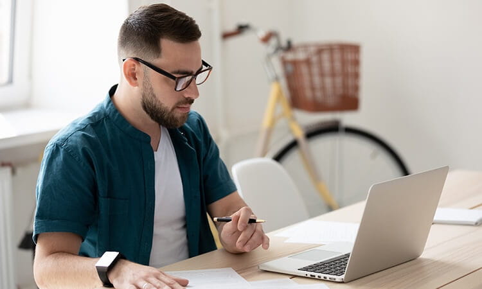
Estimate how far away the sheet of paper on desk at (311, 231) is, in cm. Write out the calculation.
Endpoints: (275, 233), (356, 236)
Actual span: about 21.2 cm
Apparent span = sqrt((356 - 275)^2 + (236 - 233)^2) = 81 px
Focal length: about 710 px
Distance = focal length * actual span / apparent span = 710 * 21.2 / 81 = 185.8 cm
